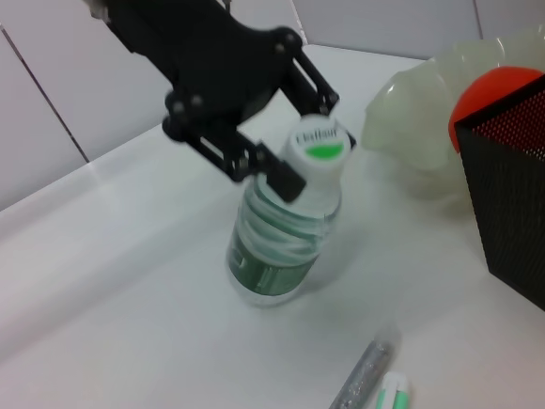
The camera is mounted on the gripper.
Out of the bottle at pixel (285, 246) and point (27, 98), which is closer in? -> the bottle at pixel (285, 246)
So how far away from us is point (435, 61) in this picture? A rough figure will do. -> 54 cm
How much distance separates the camera from point (103, 204)? A rough figure will do. -> 71 cm
what depth is point (106, 87) at
A rough figure will do. -> 85 cm
